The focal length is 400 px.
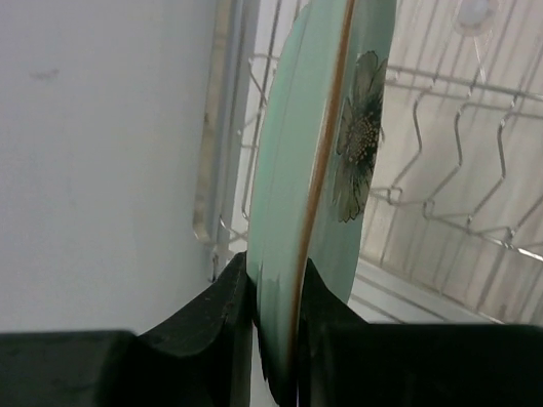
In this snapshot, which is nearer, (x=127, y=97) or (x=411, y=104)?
(x=411, y=104)

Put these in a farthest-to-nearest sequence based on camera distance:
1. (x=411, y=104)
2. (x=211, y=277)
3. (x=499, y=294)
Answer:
(x=211, y=277)
(x=411, y=104)
(x=499, y=294)

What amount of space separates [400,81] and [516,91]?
3.88 inches

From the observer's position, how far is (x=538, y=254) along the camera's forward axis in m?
0.305

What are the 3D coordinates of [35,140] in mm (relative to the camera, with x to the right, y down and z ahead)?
(-236, -62, 417)

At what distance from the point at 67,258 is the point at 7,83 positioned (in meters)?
0.200

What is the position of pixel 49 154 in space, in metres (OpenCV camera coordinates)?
(-0.230, -0.051, 0.432)

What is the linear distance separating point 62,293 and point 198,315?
1.543 ft

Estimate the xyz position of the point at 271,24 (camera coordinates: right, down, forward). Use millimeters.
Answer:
(1, -199, 453)

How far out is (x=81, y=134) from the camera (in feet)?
1.473

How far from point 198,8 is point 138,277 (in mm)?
359

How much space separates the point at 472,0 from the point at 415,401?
374 millimetres

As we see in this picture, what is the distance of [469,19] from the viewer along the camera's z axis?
32.4cm

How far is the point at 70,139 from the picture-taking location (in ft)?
1.449

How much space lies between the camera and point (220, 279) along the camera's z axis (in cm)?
11.7

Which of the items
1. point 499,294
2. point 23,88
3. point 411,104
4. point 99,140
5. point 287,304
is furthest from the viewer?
point 99,140

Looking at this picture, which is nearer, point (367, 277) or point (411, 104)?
point (411, 104)

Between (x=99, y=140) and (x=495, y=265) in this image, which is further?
(x=99, y=140)

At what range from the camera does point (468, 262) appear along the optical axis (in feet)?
1.117

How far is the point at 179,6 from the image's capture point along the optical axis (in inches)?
18.97

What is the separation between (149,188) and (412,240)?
1.103 feet

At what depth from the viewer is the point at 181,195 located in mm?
574

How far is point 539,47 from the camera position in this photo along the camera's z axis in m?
0.294
